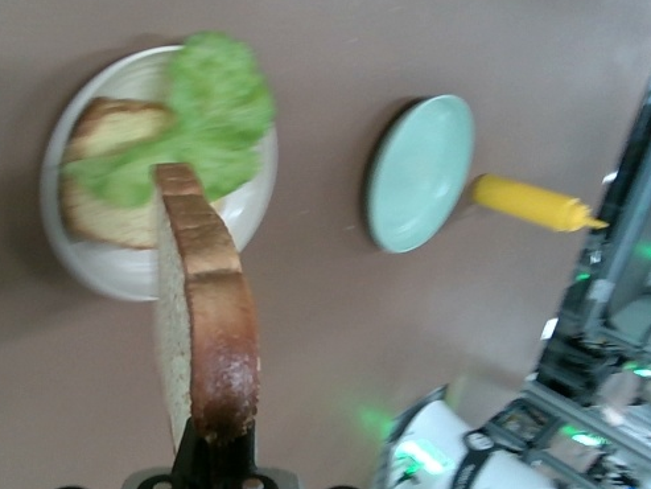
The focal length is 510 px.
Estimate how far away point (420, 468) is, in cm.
97.4
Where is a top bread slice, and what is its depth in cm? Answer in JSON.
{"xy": [207, 336], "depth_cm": 13.7}
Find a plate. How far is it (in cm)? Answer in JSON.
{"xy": [424, 155], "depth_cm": 65.2}
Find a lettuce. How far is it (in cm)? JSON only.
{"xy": [218, 101], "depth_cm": 38.5}
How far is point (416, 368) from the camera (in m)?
0.922
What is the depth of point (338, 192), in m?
0.580
